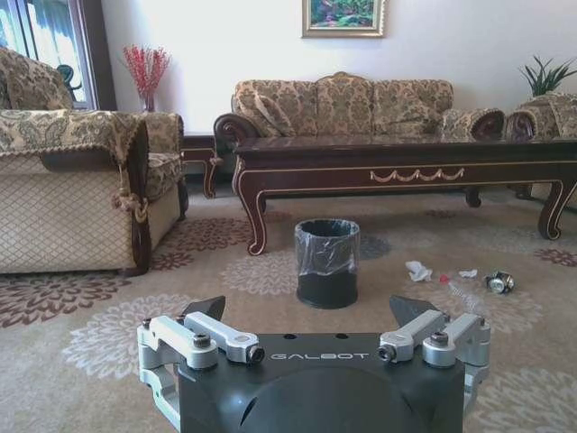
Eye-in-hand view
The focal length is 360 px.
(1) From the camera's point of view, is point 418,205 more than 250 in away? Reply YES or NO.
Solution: NO
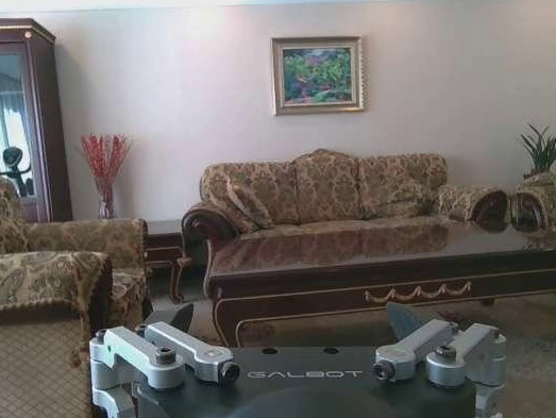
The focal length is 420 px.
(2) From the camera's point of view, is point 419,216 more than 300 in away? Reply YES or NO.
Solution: NO
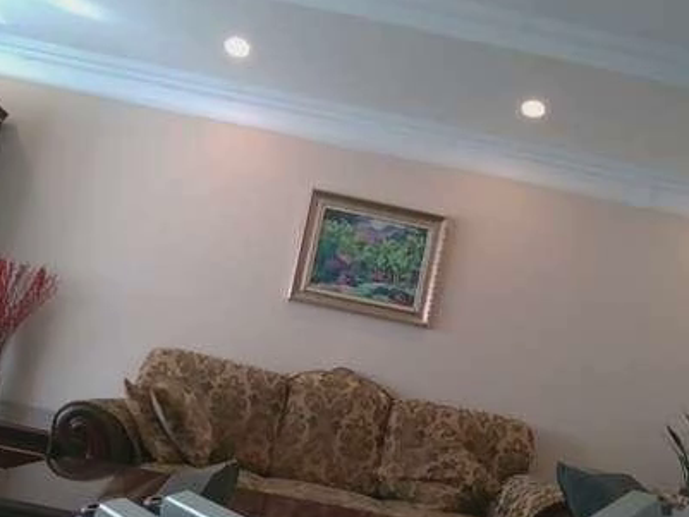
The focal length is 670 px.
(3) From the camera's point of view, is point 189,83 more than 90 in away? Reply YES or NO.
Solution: YES
